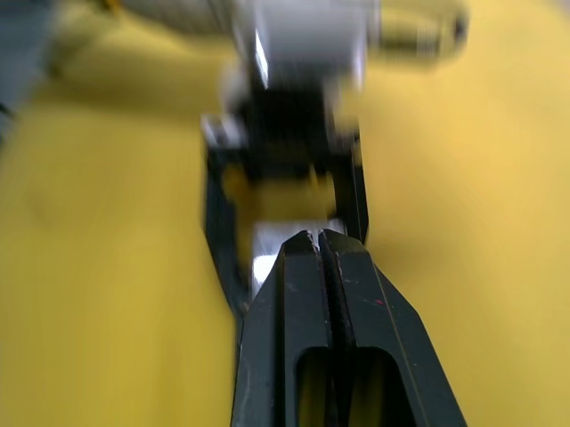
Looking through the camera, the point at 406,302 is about 7 cm away.
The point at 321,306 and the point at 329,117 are 12 cm apart.
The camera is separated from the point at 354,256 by 7 cm.
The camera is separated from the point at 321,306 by 6 cm.
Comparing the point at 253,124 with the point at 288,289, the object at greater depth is the point at 253,124.
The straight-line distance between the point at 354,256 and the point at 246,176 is 13 cm.
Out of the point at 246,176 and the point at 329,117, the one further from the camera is the point at 246,176.
